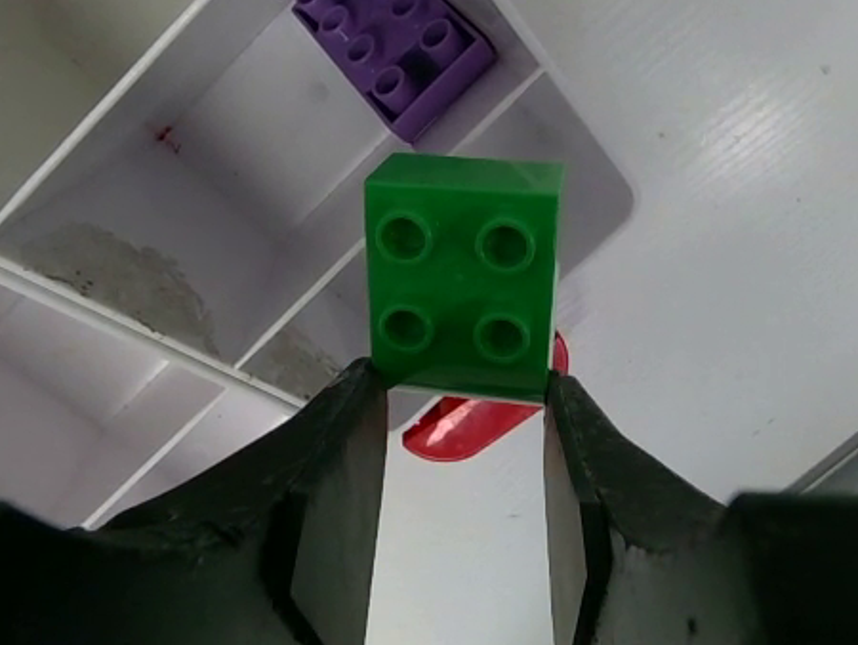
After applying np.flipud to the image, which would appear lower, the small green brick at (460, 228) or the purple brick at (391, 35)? the purple brick
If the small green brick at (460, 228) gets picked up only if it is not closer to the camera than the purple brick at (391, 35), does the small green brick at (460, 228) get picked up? no
